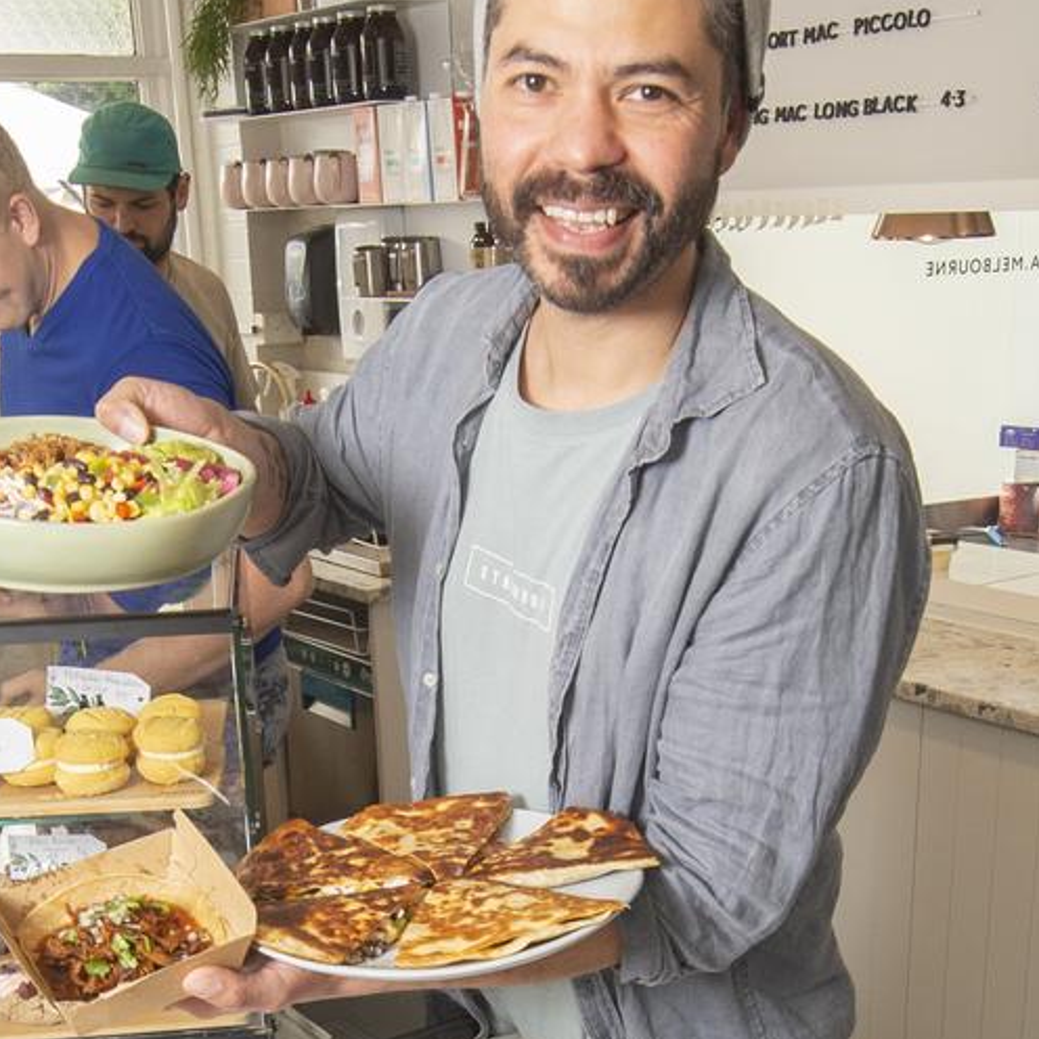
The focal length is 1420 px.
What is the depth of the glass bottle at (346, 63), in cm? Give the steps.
Opposite edges: (346, 12), (347, 104)
Real size ≈ 30.6 cm
Size in pixels = √((347 − 346)² + (104 − 12)²) = 92 px
Depth = focal length × real size ÷ size in pixels = 1420 × 30.6 ÷ 92 = 472.3 cm
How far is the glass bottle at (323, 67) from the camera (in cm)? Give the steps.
Opposite edges: (321, 20), (322, 106)
Real size ≈ 29.7 cm
Size in pixels = √((322 − 321)² + (106 − 20)²) = 86 px
Depth = focal length × real size ÷ size in pixels = 1420 × 29.7 ÷ 86 = 490.4 cm
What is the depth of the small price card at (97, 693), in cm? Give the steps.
Opposite edges: (46, 691), (149, 691)
Real size ≈ 11.1 cm
Size in pixels = 149 − 46 = 103 px
Depth = focal length × real size ÷ size in pixels = 1420 × 11.1 ÷ 103 = 153.0 cm
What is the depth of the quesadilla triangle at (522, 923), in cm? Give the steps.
Opposite edges: (405, 922), (607, 922)
Real size ≈ 15.7 cm
Size in pixels = 607 − 405 = 202 px
Depth = focal length × real size ÷ size in pixels = 1420 × 15.7 ÷ 202 = 110.4 cm
